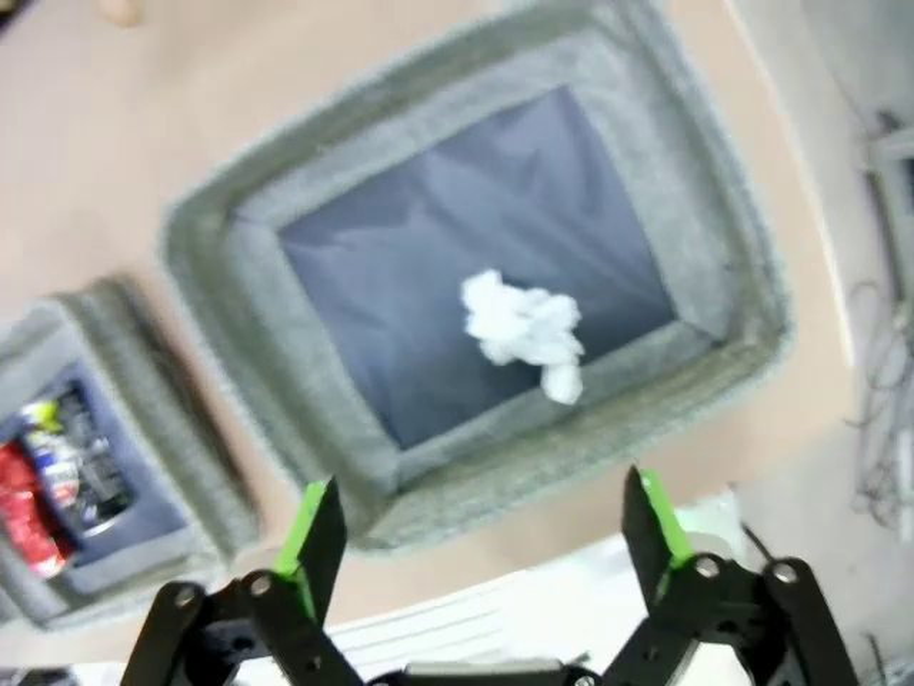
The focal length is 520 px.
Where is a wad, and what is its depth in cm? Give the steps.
Pixel: (527, 329)
Edges: (462, 285), (578, 359)
Apparent size = √((578 − 462)² + (359 − 285)²) = 138 px
Physical size ≈ 7.8 cm
Distance from the camera = focal length × physical size ÷ apparent size = 520 × 7.8 ÷ 138 = 29.4 cm
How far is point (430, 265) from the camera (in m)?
0.312
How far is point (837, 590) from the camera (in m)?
1.371
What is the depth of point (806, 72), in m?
0.999
